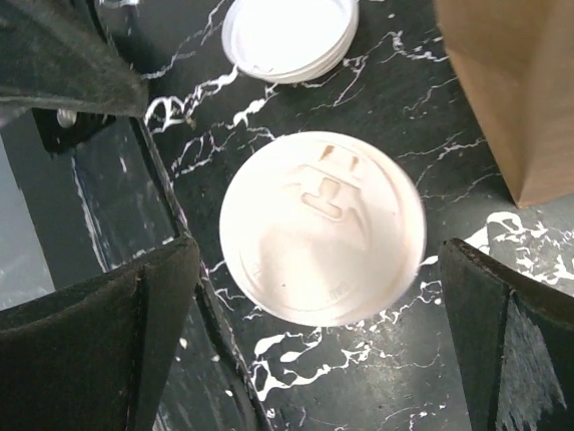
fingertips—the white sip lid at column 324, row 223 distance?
1.4 in.
